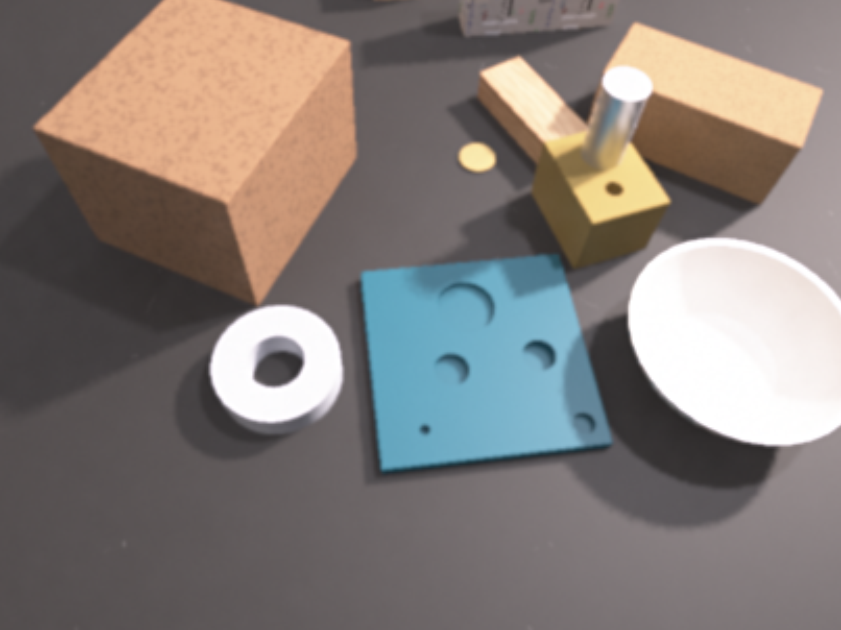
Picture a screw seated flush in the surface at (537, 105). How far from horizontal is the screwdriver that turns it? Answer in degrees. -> 90
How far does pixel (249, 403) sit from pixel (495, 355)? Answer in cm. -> 14
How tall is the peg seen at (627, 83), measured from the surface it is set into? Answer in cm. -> 6
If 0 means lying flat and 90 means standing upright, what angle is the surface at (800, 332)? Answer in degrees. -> 51
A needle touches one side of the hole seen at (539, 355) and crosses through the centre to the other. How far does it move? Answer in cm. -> 2
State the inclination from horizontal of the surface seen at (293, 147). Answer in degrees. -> 90
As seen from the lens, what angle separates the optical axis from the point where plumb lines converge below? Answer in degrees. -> 30
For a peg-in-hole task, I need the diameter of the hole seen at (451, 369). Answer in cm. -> 2
